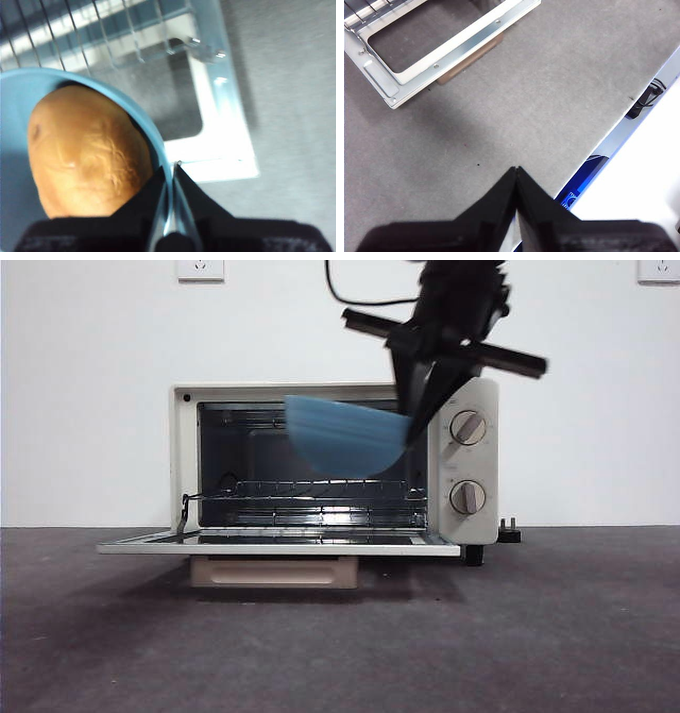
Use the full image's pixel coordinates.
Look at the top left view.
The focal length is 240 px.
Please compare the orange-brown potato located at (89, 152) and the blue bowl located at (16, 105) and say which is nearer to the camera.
The orange-brown potato.
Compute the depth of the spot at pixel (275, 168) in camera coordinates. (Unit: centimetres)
24.1 centimetres.
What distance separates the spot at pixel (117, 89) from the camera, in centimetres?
11.6 centimetres.
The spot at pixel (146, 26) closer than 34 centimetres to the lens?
Yep.
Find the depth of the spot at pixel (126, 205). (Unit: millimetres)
87 millimetres.
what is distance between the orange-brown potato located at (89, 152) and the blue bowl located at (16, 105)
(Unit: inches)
2.4 inches.
